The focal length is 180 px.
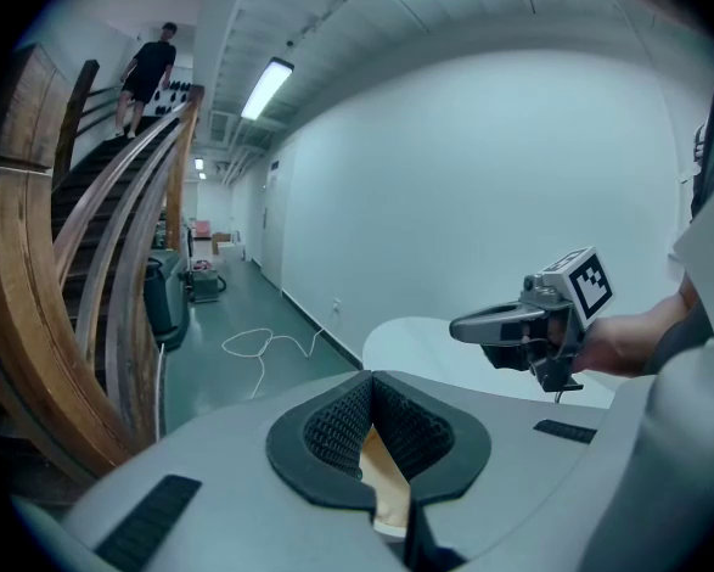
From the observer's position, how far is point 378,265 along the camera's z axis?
45.22 inches

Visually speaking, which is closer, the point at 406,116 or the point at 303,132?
the point at 406,116

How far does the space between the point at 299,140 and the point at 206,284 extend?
6.605ft

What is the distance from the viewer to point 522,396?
0.336m

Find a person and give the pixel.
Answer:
(146, 74)

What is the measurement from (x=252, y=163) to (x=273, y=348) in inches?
173.75

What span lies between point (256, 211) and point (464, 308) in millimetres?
3931

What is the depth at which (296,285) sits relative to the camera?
2.069 meters

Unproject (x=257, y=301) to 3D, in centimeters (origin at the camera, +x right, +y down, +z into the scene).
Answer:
(-126.9, 19.7, 220.0)

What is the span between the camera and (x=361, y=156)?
3.789 ft

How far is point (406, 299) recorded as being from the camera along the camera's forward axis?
1.023 metres

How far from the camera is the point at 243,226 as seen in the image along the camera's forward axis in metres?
4.311

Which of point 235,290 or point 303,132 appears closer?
point 303,132

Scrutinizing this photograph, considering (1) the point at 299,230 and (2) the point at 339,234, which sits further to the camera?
(1) the point at 299,230

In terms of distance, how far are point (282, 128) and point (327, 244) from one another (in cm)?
221.2

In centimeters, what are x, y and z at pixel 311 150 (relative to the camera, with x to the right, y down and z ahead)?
(-48.6, -141.2, 163.9)

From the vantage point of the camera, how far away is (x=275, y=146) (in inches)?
96.70

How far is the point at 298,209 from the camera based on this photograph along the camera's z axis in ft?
6.193
